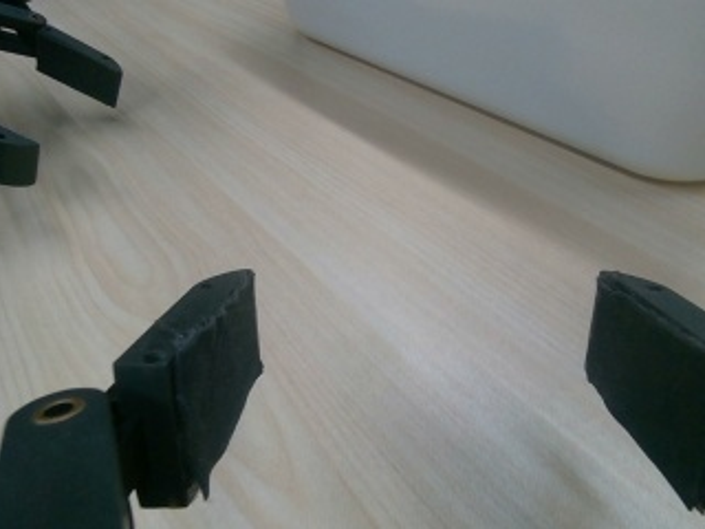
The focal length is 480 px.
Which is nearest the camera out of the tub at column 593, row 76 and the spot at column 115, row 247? the tub at column 593, row 76
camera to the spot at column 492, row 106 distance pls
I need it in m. Somewhere near 0.199 m.
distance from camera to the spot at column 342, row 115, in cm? 23.0 cm, roughly.
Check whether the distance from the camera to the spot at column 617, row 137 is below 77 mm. No.
